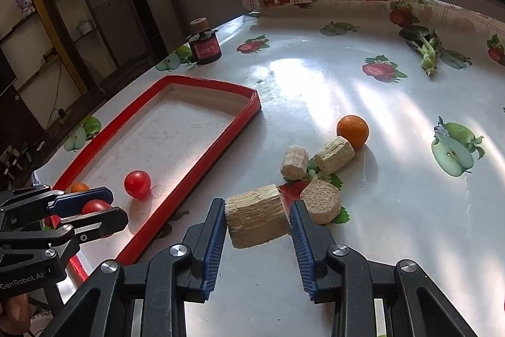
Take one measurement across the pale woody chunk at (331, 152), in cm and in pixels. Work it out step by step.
Actual size ≈ 2.7 cm
Opposite edges: (325, 144), (342, 166)
Size in the image = √((342 - 325)² + (166 - 144)²) = 28 px
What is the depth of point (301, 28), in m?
0.491
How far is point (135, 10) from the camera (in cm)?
152.7
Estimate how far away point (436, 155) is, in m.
0.204
